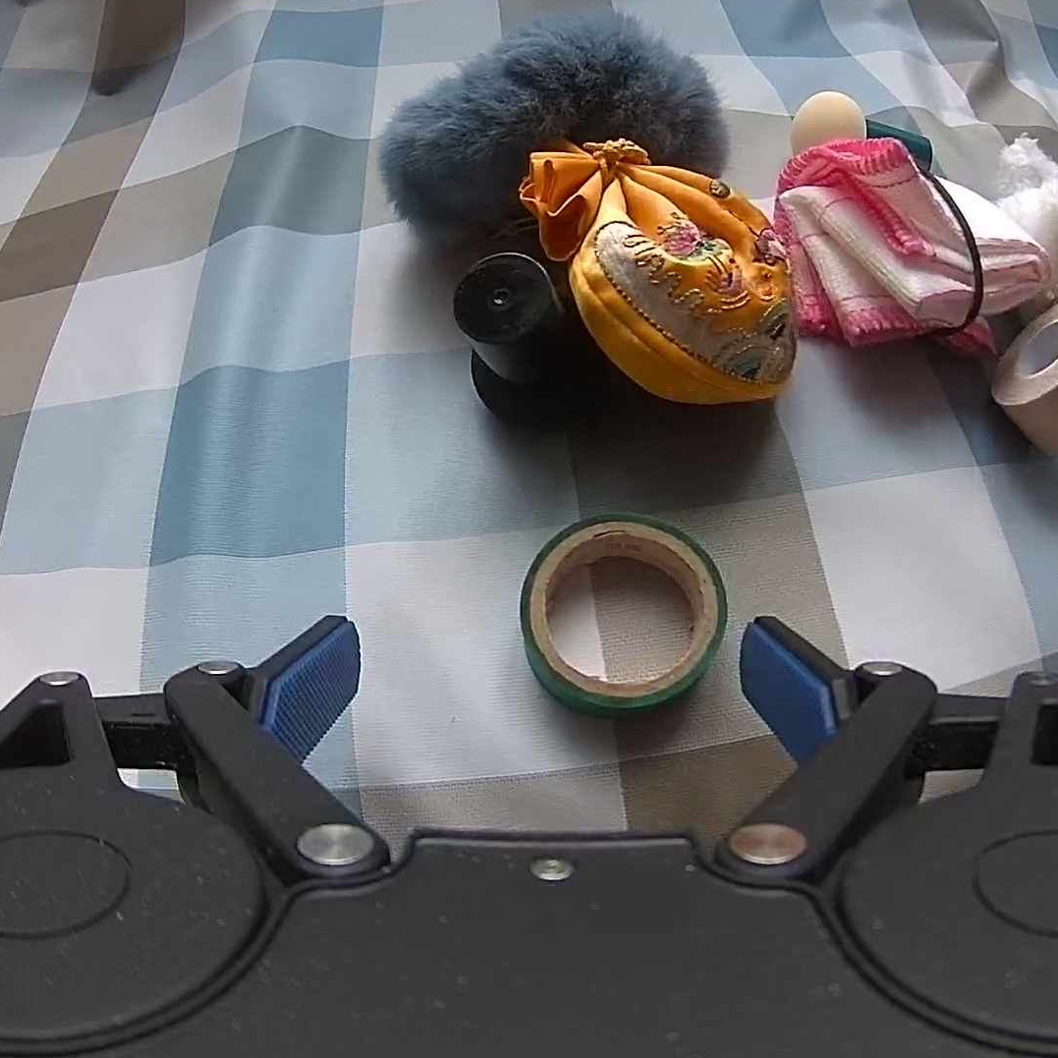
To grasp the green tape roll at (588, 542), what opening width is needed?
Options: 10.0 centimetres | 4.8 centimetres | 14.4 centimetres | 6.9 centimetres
4.8 centimetres
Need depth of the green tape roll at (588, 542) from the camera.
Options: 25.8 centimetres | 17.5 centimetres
17.5 centimetres
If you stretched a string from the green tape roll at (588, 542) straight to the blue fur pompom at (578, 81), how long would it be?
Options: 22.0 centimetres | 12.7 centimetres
12.7 centimetres
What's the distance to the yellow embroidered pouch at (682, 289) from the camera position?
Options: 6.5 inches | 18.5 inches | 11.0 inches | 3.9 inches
6.5 inches
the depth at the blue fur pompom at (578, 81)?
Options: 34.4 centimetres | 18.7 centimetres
18.7 centimetres
